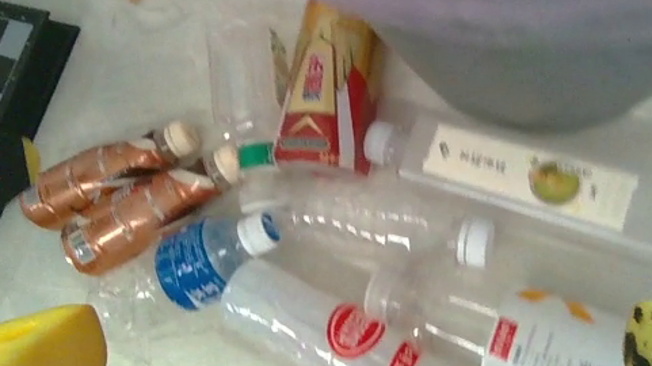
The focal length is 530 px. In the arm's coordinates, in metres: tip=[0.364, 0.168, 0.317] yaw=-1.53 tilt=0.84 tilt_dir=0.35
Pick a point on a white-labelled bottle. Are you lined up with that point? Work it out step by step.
White-labelled bottle: at (542, 351)
Spot straight below the gripper: (496, 318)
Gap right in the picture ≈ 0.023 m
Gap up in the picture ≈ -0.018 m
Picture right, in the arm's axes = (cos(yaw), sin(yaw)) = (cos(-1.53), sin(-1.53)) = (0.041, -0.999)
Picture up, in the arm's axes = (-sin(yaw), cos(yaw)) = (0.999, 0.041)
Move = gap right * picture right + gap up * picture up = 0.023 * (0.041, -0.999) + (-0.018) * (0.999, 0.041) = (-0.017, -0.024) m
Goal = tip + move = (0.364, 0.168) + (-0.017, -0.024) = (0.347, 0.144) m
Length of the move = sqrt((-0.017)^2 + (-0.024)^2) = 0.029 m
Lined up (within 0.02 m)? 0.029 >= 0.02, so no
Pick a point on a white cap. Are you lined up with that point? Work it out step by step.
White cap: at (476, 231)
Spot straight below the gripper: (496, 318)
Gap right in the picture ≈ -0.010 m
Gap up in the picture ≈ 0.053 m
Picture right, in the arm's axes = (cos(yaw), sin(yaw)) = (cos(-1.53), sin(-1.53)) = (0.041, -0.999)
Picture up, in the arm's axes = (-sin(yaw), cos(yaw)) = (0.999, 0.041)
Move = gap right * picture right + gap up * picture up = -0.010 * (0.041, -0.999) + 0.053 * (0.999, 0.041) = (0.053, 0.012) m
Goal = tip + move = (0.364, 0.168) + (0.053, 0.012) = (0.417, 0.180) m
Length of the move = sqrt(0.053^2 + 0.012^2) = 0.054 m
Lined up (within 0.02 m)? 0.054 >= 0.02, so no
